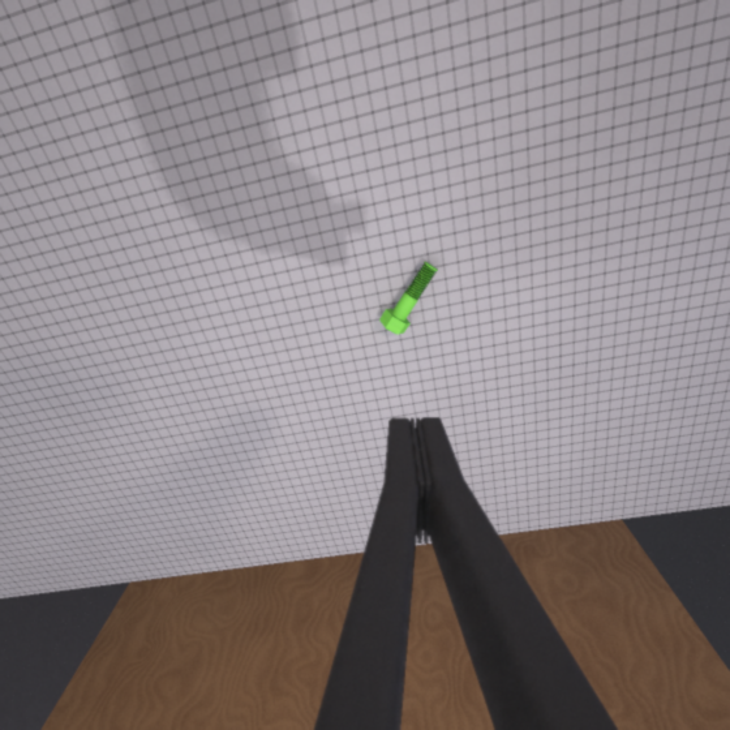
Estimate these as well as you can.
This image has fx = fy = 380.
The bolt seen at (407, 301) and the spot at pixel (309, 24) sit about 6.6 inches from each other.
The spot at pixel (368, 372) has a depth from the camera of 12.3 inches.
The bolt seen at (407, 301) sits 10.6 inches from the camera.
The depth of the spot at pixel (617, 437) is 13.2 inches.
